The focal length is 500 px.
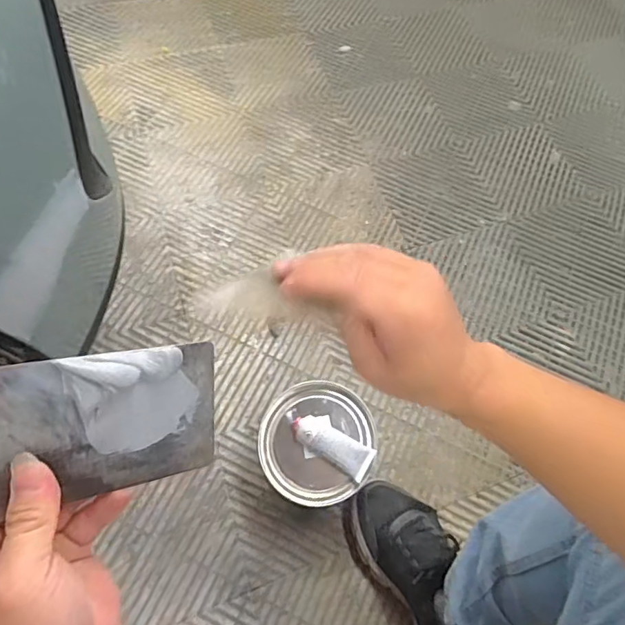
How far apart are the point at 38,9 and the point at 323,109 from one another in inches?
26.75

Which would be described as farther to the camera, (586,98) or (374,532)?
(586,98)

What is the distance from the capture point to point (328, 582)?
70.7cm

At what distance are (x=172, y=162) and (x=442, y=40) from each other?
676 millimetres

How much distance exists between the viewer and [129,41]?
3.469ft

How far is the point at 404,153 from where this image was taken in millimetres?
980

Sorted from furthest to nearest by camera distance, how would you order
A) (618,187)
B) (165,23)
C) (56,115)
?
(165,23)
(618,187)
(56,115)

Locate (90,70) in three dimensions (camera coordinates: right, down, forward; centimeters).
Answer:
(-44.9, -49.7, 101.8)

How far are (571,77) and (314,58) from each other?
0.597 metres

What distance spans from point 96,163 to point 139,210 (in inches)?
13.26

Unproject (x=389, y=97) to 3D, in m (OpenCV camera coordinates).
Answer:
(0.167, -0.465, 1.032)

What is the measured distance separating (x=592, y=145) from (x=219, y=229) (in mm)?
789

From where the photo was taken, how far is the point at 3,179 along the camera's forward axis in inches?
15.13

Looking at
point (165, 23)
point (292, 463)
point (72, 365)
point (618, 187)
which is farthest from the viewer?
point (165, 23)

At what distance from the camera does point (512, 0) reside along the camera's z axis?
112.2cm

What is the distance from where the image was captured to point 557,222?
93.3 centimetres

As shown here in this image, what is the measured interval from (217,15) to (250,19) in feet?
0.239

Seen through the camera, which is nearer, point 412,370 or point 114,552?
point 412,370

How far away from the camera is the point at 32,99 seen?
40.1cm

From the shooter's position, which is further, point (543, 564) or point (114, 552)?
point (114, 552)

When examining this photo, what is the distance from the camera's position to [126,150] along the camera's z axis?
95.2 cm

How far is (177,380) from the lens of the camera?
0.979ft

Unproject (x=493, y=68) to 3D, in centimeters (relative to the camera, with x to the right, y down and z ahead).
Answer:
(41.3, -55.6, 106.6)
